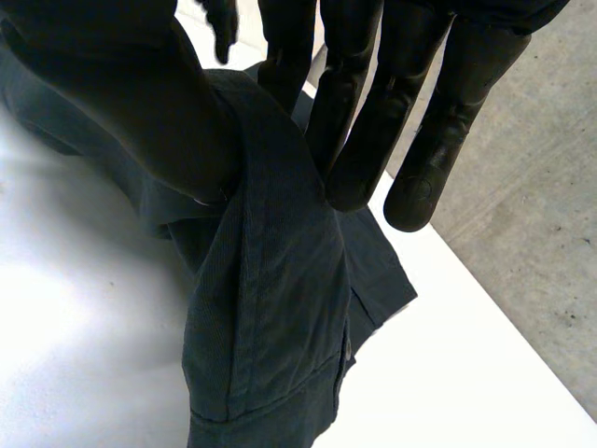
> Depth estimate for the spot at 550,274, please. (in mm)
Its depth is about 579 mm.
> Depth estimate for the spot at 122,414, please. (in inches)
Depth: 7.9 in.
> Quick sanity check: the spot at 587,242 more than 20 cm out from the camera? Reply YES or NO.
YES.
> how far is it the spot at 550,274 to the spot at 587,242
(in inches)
Around 2.8 in, point to point.
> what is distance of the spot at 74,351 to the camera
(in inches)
Approximately 8.2 in.
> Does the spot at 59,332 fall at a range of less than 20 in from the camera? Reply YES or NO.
YES.
